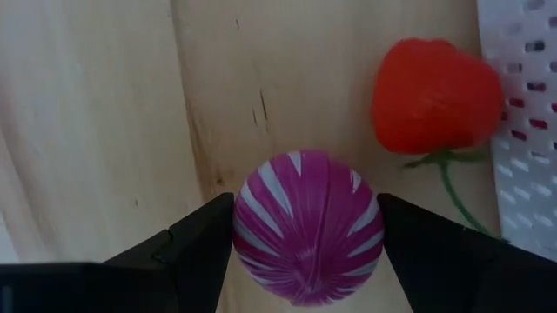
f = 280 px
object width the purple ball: 2.0 inches.
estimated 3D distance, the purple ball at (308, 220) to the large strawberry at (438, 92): 2.2 inches.
